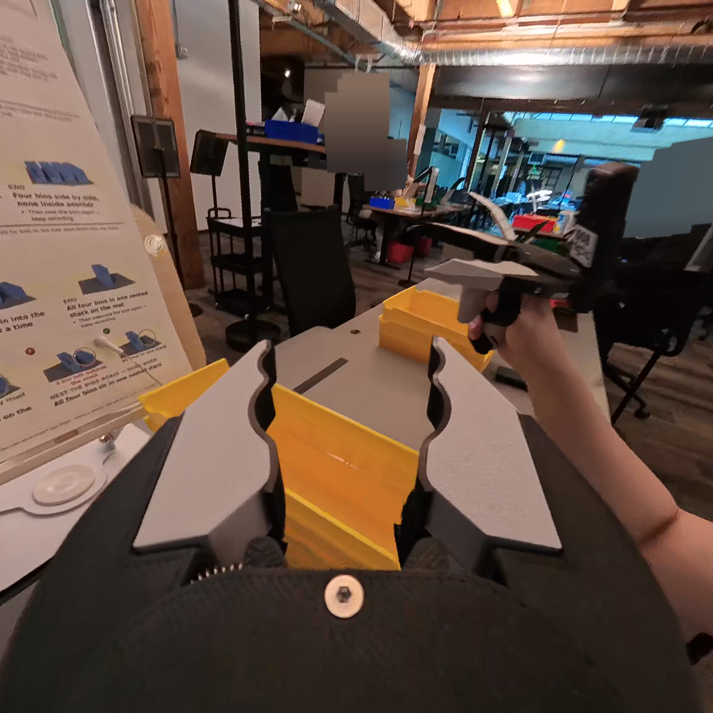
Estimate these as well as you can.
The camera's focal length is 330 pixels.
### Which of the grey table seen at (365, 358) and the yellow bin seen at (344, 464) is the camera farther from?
grey table

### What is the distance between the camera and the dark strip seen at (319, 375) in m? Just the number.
0.726

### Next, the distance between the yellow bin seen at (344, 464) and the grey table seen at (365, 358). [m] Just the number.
0.496

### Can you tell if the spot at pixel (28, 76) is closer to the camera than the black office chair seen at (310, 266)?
Yep

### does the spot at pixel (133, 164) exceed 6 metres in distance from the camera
Nope

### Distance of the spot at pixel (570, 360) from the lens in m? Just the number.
0.335

